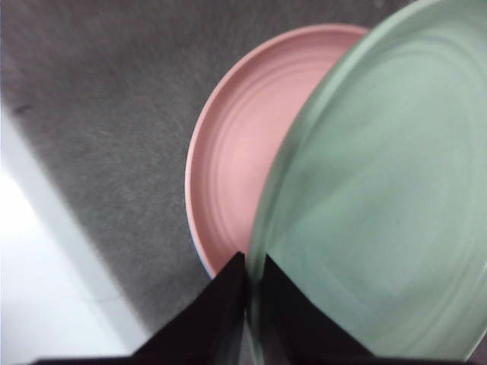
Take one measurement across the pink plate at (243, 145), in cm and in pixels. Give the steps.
Real size ~ 14.8 cm
Edges: (193, 240), (308, 26)
Apparent size = sqrt((308 - 193)**2 + (240 - 26)**2) = 243 px
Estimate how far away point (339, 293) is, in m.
0.156
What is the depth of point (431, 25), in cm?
13.3
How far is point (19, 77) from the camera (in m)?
0.212
